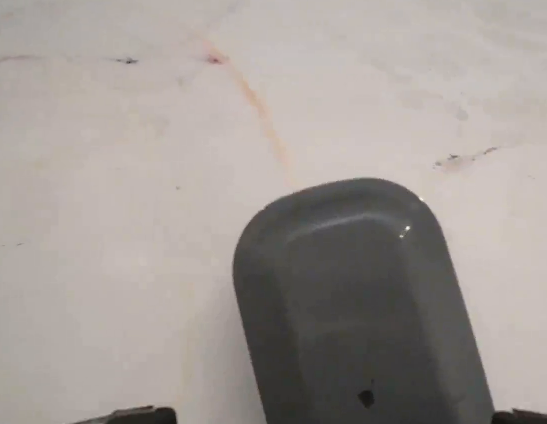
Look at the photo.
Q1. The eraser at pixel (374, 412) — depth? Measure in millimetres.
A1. I'd say 115 mm.

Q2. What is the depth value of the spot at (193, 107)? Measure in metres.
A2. The camera is 0.168 m from the spot at (193, 107).

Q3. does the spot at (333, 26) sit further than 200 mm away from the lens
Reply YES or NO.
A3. NO.

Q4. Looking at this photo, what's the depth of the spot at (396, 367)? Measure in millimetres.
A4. Estimated at 117 mm.

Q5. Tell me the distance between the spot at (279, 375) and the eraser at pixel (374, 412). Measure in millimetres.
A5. Just about 26 mm.

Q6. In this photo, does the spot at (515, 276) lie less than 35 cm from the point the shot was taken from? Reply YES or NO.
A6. YES.

